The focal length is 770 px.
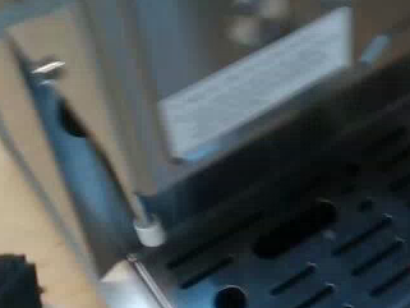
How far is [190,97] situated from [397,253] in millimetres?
234

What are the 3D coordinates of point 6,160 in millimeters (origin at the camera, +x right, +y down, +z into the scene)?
(-146, 4, 584)

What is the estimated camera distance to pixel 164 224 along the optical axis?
438mm

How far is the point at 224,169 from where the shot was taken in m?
0.439

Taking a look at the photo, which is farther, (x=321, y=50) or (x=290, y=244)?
(x=290, y=244)

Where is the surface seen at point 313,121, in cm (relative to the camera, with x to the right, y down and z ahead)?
(6.5, -1.9, 45.9)

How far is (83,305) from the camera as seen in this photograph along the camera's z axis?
491 millimetres

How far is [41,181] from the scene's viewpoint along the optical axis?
0.472m

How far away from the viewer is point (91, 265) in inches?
17.25

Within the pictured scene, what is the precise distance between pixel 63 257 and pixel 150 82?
32.4cm

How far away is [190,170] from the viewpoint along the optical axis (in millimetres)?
249

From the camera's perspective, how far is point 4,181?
0.570 meters

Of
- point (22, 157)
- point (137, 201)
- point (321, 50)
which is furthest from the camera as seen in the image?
point (22, 157)

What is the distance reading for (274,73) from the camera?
24.2 cm

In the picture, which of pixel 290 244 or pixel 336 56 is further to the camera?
pixel 290 244

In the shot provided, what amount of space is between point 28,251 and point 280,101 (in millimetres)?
318

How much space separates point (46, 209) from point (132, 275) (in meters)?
0.082

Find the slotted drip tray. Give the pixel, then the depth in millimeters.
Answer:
(367,276), 414 millimeters
